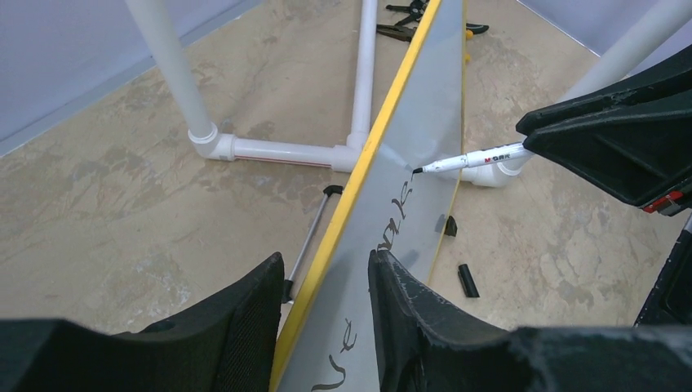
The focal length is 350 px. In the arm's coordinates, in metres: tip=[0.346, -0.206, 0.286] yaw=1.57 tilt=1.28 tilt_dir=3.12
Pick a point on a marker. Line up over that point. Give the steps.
Marker: pixel (510, 151)
Spot straight below the gripper: (332, 256)
Gap right in the image: about 0.108 m
Gap up in the image: about 0.077 m
Image right, in the arm's axes = (cos(yaw), sin(yaw)) = (cos(1.57), sin(1.57)) = (0.001, 1.000)
Image up, in the arm's axes = (-sin(yaw), cos(yaw)) = (-1.000, 0.001)
Move = gap right * image right + gap up * image up = 0.108 * (0.001, 1.000) + 0.077 * (-1.000, 0.001) = (-0.077, 0.108) m
Goal = tip + move = (0.346, -0.206) + (-0.077, 0.108) = (0.269, -0.098) m
Distance to move = sqrt((-0.077)^2 + 0.108^2) = 0.133 m
Already lined up (within 0.02 m)? 0.133 >= 0.02, so no
